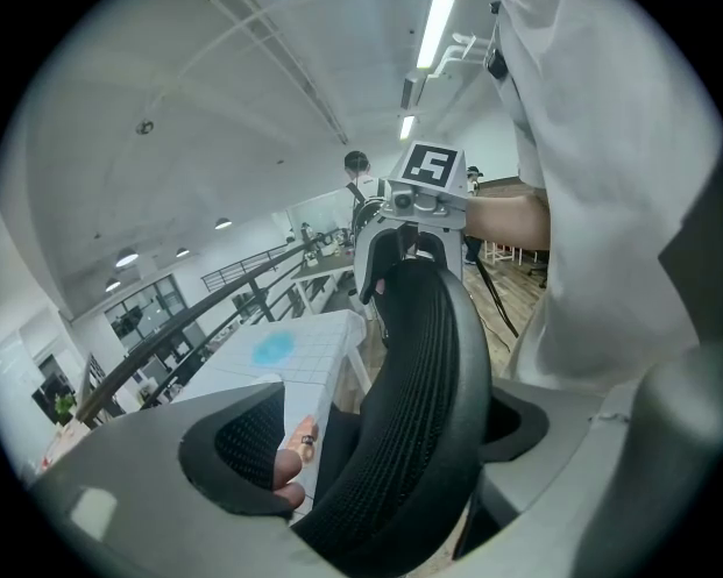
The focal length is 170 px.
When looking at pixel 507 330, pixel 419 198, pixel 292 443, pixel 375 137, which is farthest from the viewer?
pixel 375 137

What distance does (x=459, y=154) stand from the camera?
0.488 ft

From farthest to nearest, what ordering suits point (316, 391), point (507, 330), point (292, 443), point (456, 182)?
1. point (507, 330)
2. point (316, 391)
3. point (292, 443)
4. point (456, 182)

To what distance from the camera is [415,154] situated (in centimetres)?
16.8

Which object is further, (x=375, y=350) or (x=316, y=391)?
(x=375, y=350)

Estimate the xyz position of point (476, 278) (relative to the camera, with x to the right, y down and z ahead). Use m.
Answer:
(1.653, -0.151, 2.246)

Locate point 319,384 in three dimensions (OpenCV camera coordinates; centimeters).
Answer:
(-13.5, 30.5, 51.6)

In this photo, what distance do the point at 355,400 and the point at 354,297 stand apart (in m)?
1.291

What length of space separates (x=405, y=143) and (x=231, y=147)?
435.6 centimetres

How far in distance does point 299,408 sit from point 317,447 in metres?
0.122

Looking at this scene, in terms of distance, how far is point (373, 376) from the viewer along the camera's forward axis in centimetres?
134.4

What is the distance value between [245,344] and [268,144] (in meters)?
4.502

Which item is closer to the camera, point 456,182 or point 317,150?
point 456,182

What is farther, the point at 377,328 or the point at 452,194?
the point at 377,328

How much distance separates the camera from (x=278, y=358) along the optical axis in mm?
671

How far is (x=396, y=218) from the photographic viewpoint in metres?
0.199

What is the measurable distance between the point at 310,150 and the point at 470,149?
420.1 centimetres

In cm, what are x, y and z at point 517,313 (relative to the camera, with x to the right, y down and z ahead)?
(157.2, 24.9, 140.9)

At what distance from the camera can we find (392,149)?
415.9 cm

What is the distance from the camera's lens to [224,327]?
1170 millimetres

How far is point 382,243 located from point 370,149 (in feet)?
18.181

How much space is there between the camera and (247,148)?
9.393 feet

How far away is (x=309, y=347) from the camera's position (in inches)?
27.73
